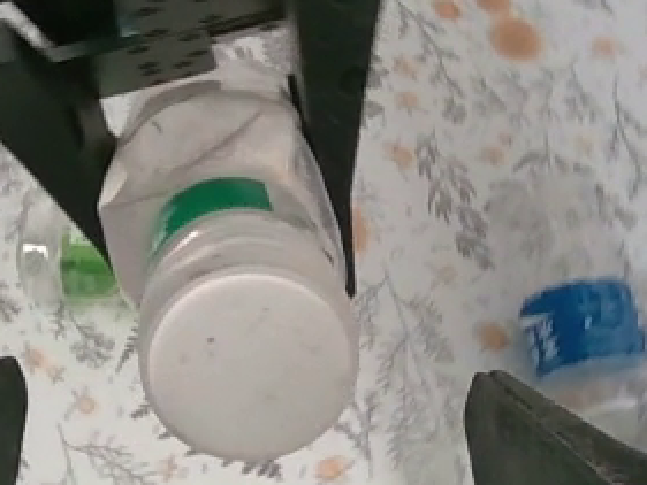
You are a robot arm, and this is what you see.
* **measured depth of the blue-labelled bottle @ (585,334):** 507 mm
* **the surface at (277,88) distance from viewpoint:** 258 mm
* **the surface at (459,171) range from camera:** 620 mm
* **extra depth of the surface at (632,272) over the surface at (302,196):** 385 mm
* **the blue-labelled bottle @ (585,334) ↔ the surface at (618,31) distance:** 300 mm
